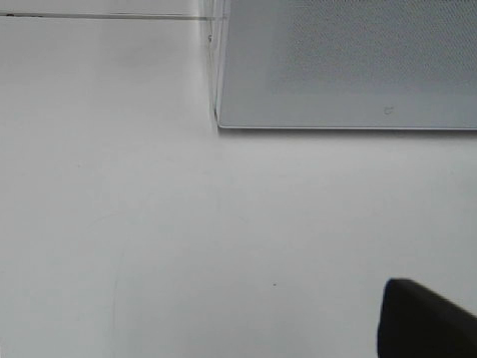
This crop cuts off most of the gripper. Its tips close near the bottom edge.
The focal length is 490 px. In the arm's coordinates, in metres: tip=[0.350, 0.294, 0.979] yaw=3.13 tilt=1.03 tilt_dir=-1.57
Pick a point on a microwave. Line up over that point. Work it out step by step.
Microwave: pixel (351, 60)
Spot straight below the gripper: below the image
Gap right in the image ≈ 0.153 m
Gap up in the image ≈ 0.354 m
Image right, in the arm's axes = (cos(yaw), sin(yaw)) = (cos(3.13), sin(3.13)) = (-1.000, 0.012)
Image up, in the arm's axes = (-sin(yaw), cos(yaw)) = (-0.012, -1.000)
Move = gap right × image right + gap up × image up = 0.153 × (-1.000, 0.012) + 0.354 × (-0.012, -1.000) = (-0.157, -0.352) m
Goal = tip + move = (0.350, 0.294) + (-0.157, -0.352) = (0.193, -0.058) m
Length of the move = √((-0.157)² + (-0.352)²) = 0.385 m
Lined up before moving (within 0.02 m)? 0.385 ≥ 0.02, so no
